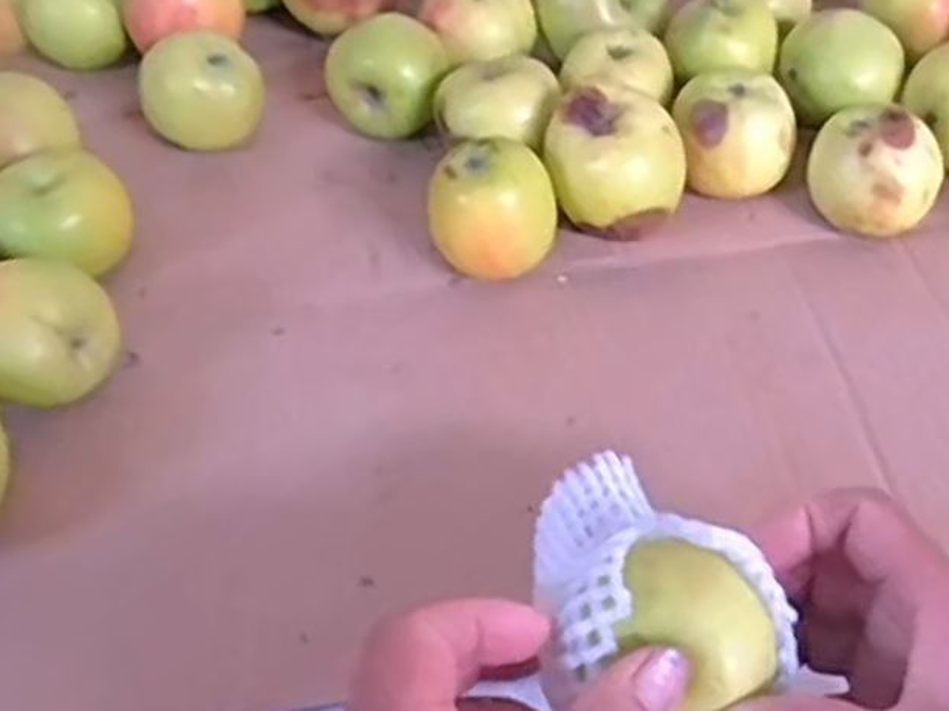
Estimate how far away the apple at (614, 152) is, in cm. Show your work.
Edges: (615, 85), (615, 239)
True span ≈ 7.5 cm
Apparent span = 239 - 85 = 154 px
Focal length ≈ 1170 px
Distance = focal length * true span / apparent span = 1170 * 7.5 / 154 = 57.0 cm
